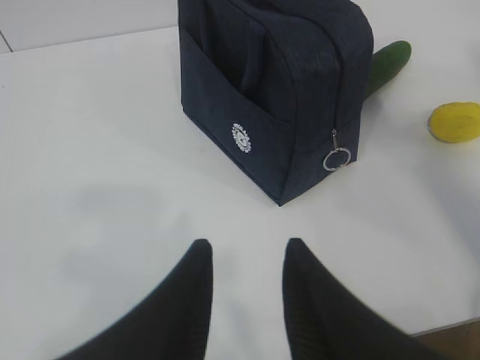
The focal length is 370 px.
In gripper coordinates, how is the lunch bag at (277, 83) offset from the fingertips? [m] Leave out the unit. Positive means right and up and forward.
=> 0.022, 0.039, 0.158
